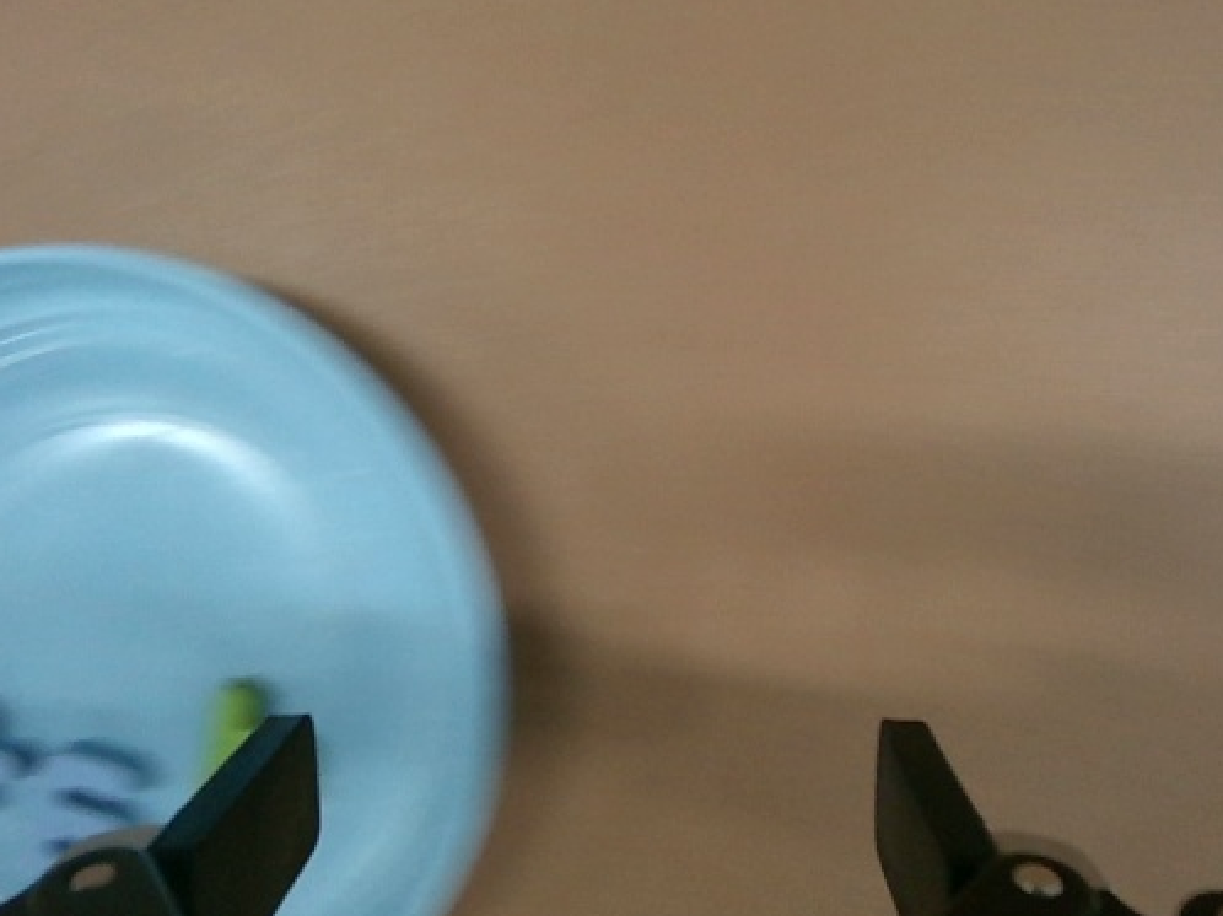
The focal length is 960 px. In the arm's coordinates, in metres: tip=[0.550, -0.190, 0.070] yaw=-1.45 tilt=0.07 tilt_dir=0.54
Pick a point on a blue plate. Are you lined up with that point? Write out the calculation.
Blue plate: at (153, 507)
Where the gripper would land: (624, 652)
Offset right in the image ≈ -0.117 m
Offset up in the image ≈ 0.039 m
Image right, in the arm's axes = (cos(yaw), sin(yaw)) = (cos(-1.45), sin(-1.45)) = (0.121, -0.993)
Image up, in the arm's axes = (-sin(yaw), cos(yaw)) = (0.993, 0.121)
Move = offset right × image right + offset up × image up = -0.117 × (0.121, -0.993) + 0.039 × (0.993, 0.121) = (0.025, 0.121) m
New position = tip + move = (0.550, -0.190) + (0.025, 0.121) = (0.575, -0.069) m
Length of the move = √(0.025² + 0.121²) = 0.124 m
Lined up (within 0.02 m)? 0.124 ≥ 0.02, so no
